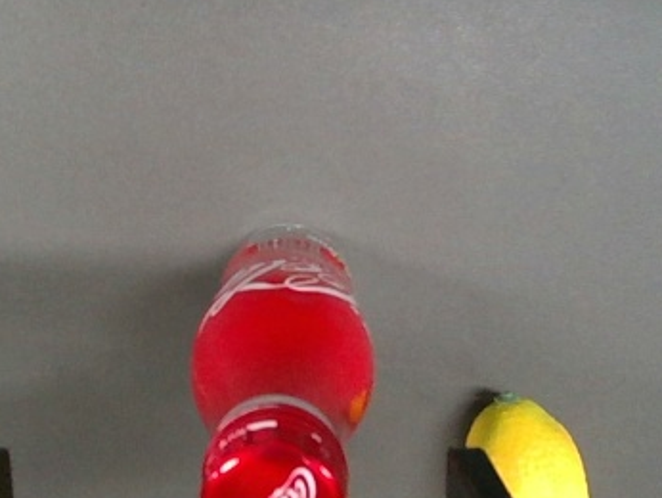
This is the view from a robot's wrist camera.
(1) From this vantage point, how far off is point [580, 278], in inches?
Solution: I'd say 12.7 inches.
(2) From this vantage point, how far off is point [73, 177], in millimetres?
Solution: I'd estimate 300 millimetres.
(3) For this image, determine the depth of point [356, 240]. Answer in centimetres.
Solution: Point [356, 240] sits about 31.3 centimetres away.
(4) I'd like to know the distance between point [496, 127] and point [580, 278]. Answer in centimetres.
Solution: It comes to 7.4 centimetres.
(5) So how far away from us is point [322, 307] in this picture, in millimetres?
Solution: Depth: 197 millimetres.
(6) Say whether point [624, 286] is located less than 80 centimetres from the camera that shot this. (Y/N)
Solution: Y
